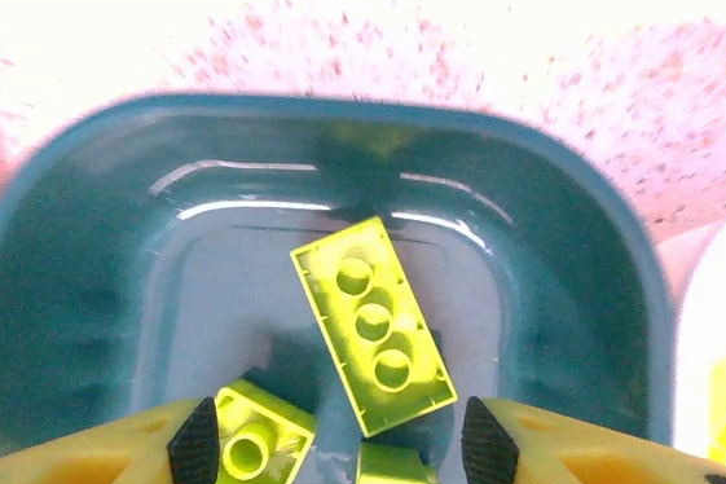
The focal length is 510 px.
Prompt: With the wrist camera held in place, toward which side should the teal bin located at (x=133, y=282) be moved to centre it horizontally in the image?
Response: right

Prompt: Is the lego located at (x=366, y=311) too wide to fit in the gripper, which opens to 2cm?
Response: yes

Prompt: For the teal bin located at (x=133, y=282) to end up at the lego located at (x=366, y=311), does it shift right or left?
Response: right

